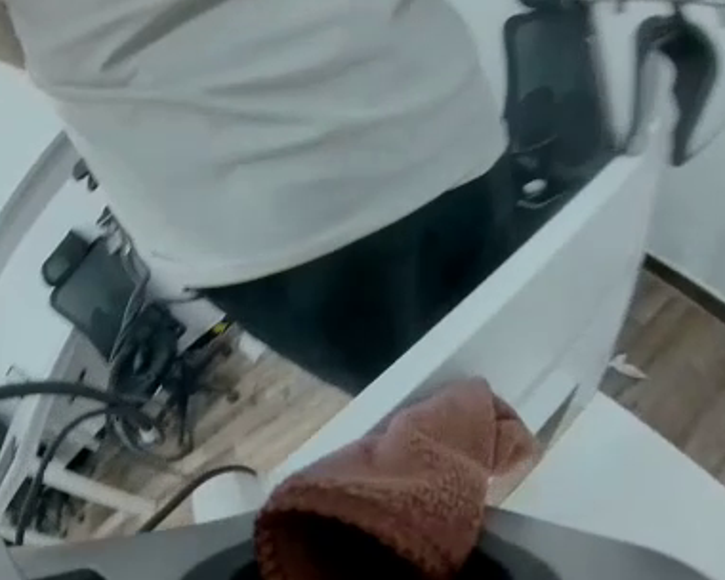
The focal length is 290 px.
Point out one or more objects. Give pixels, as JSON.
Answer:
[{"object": "red-brown cloth", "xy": [390, 508]}]

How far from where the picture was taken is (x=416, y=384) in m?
0.101

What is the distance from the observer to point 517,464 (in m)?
0.098

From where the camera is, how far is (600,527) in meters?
0.234

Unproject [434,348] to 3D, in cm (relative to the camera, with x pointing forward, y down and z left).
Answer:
(10.8, 2.2, -2.8)

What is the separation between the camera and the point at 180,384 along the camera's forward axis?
1293 millimetres

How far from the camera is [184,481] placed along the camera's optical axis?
1084mm

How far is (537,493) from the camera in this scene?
310 millimetres

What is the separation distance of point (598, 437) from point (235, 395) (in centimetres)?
142.6

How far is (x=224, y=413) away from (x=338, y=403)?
2.096 feet

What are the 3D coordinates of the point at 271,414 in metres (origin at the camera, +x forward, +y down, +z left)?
(1.153, 0.535, 0.405)

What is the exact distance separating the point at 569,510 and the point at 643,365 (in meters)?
0.697

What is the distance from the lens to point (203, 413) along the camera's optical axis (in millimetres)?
1309

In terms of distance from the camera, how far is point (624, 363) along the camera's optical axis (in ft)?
2.216
